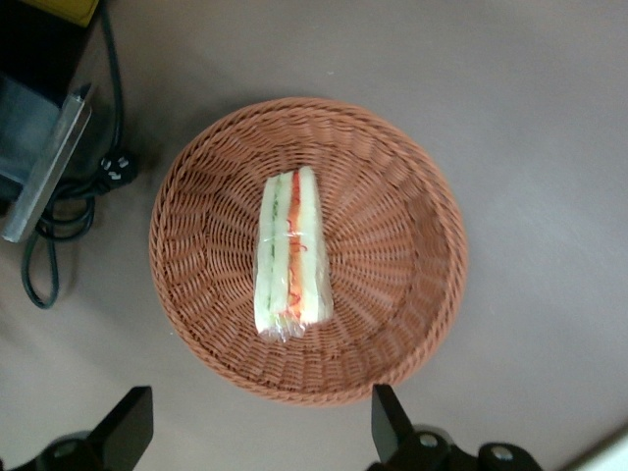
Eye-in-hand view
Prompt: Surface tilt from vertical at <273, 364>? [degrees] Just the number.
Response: 35

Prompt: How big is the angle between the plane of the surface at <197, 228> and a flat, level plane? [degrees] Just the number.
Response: 57

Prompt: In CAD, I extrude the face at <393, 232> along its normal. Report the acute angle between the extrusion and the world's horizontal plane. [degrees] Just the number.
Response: 81

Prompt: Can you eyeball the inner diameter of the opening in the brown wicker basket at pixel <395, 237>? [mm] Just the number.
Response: 272

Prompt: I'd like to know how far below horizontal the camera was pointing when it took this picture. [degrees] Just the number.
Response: 75

